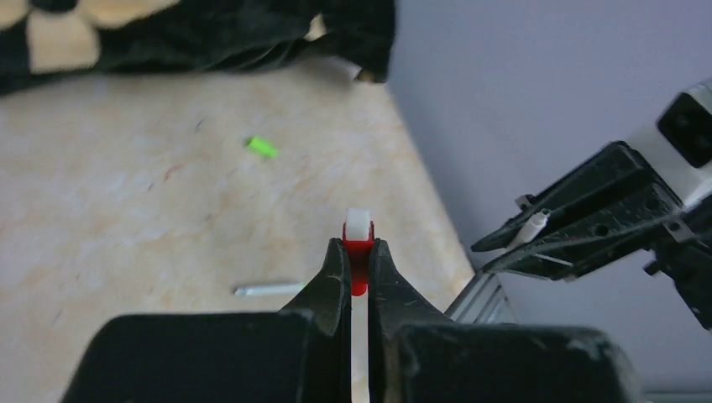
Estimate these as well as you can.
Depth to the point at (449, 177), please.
76.1 cm

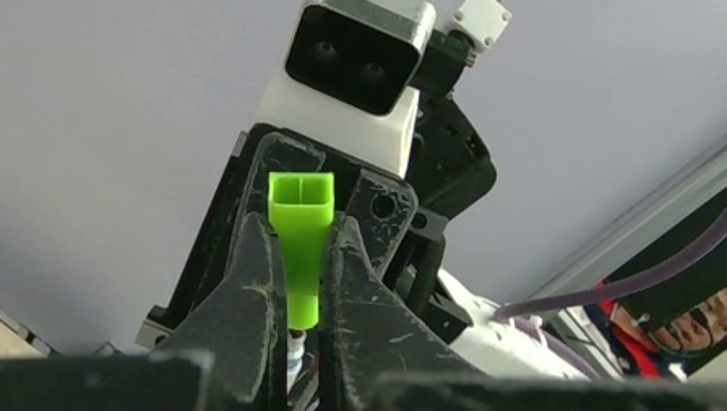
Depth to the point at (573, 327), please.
104.4 cm

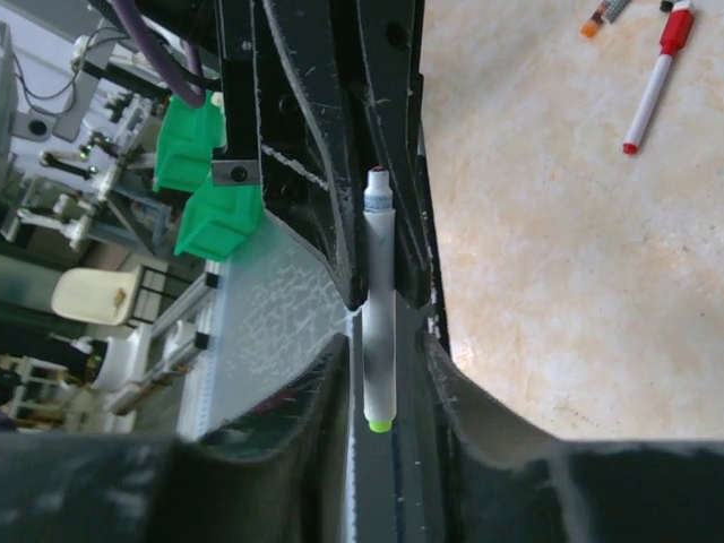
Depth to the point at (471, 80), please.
51.0 cm

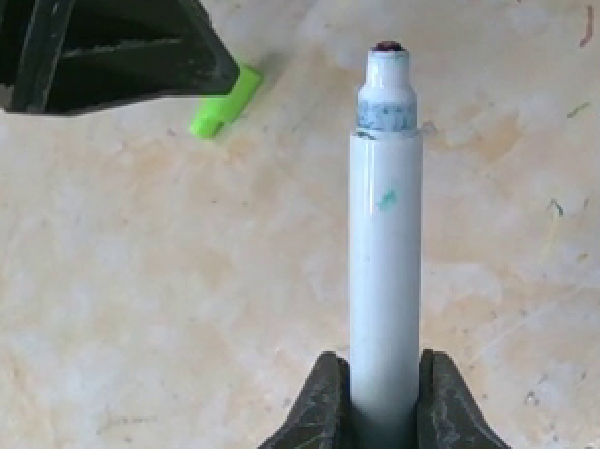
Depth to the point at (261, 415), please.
32.7 cm

